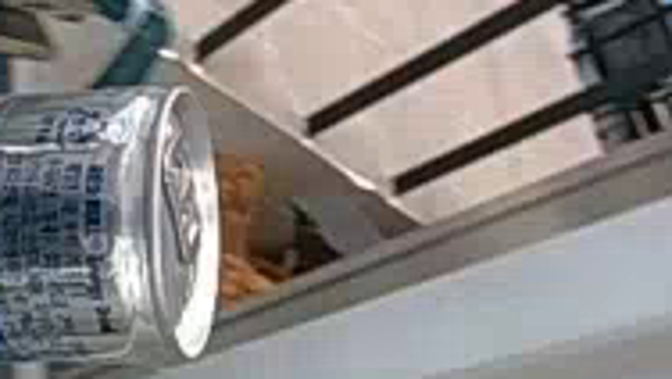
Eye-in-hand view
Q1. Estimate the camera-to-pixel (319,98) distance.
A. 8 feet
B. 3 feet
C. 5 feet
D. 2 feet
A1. C. 5 feet

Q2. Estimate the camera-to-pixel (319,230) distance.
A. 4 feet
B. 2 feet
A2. A. 4 feet

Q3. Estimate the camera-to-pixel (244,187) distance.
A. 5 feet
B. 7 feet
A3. A. 5 feet

